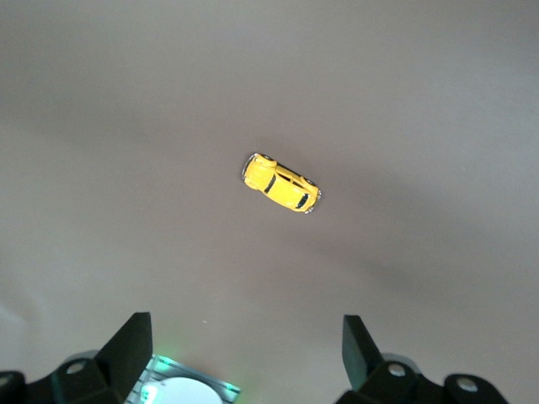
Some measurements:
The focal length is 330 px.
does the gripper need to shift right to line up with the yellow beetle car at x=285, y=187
Yes
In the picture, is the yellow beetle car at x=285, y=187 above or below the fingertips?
In the picture, the yellow beetle car at x=285, y=187 is above the fingertips.
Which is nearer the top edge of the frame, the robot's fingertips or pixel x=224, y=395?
The robot's fingertips are nearer the top of the frame than pixel x=224, y=395.
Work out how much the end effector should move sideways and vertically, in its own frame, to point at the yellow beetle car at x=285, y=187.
Move the gripper 31 millimetres right and 50 millimetres up.
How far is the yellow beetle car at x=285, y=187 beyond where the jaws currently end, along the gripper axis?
Looks like 273 millimetres.
